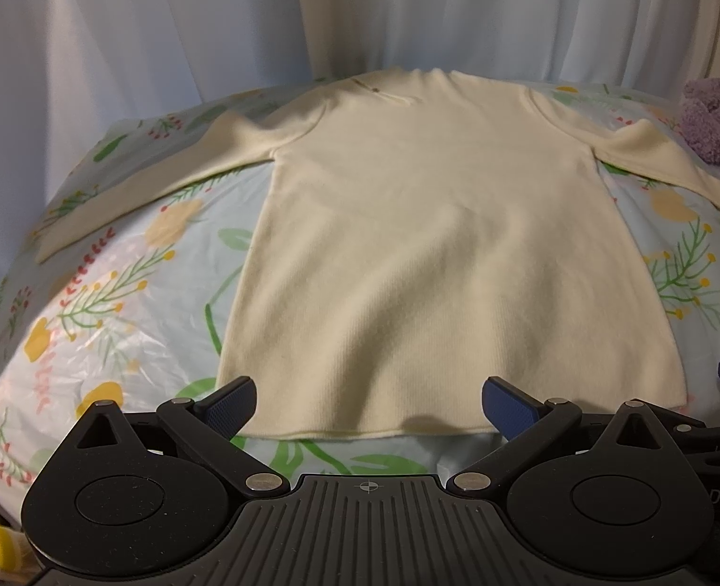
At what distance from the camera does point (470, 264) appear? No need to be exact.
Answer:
0.27 m
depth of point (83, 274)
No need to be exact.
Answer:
0.34 m
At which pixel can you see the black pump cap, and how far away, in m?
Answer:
not visible
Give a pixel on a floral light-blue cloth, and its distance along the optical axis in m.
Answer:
(130, 322), 0.29 m
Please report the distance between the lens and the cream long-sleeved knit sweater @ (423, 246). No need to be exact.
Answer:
0.28 m
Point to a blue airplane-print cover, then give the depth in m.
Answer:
no blue airplane-print cover in view
